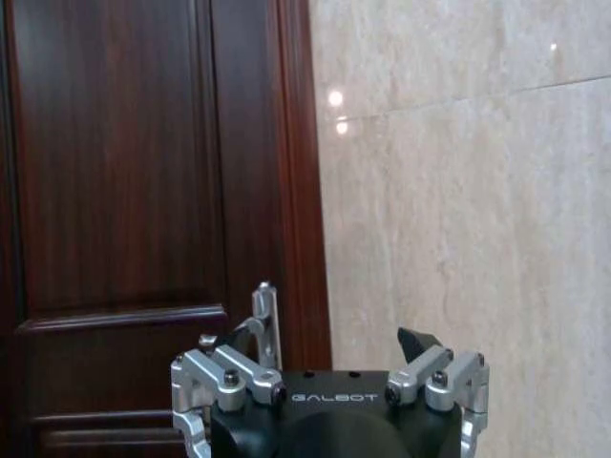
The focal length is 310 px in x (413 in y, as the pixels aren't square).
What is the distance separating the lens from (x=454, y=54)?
0.390 meters

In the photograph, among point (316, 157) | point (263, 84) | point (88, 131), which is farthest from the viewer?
point (88, 131)

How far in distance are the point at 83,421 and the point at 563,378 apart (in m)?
0.773

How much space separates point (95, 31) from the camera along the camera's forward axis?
58.0 centimetres

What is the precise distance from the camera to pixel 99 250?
578 millimetres

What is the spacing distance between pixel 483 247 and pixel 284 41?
12.78 inches

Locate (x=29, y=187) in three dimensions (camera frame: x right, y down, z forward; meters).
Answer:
(-0.540, -0.063, 0.600)

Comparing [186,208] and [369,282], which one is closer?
[369,282]

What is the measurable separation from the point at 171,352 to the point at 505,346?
0.520m

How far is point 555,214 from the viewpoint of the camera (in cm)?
37.3

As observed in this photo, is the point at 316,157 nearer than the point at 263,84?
Yes

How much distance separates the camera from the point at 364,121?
40.7cm

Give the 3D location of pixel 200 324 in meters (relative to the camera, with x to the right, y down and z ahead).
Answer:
(-0.187, 0.123, 0.542)

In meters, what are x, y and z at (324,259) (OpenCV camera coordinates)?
(0.021, 0.026, 0.392)

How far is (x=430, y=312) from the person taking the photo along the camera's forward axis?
1.293ft

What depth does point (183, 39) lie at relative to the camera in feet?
1.811

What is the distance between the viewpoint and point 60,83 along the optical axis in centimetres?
59.0

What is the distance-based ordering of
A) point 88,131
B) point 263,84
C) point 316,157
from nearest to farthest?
point 316,157
point 263,84
point 88,131

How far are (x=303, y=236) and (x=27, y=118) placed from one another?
0.597 meters

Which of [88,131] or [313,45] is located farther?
[88,131]

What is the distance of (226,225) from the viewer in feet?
1.770

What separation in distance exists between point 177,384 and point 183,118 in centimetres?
48.1

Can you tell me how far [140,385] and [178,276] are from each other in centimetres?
16.8
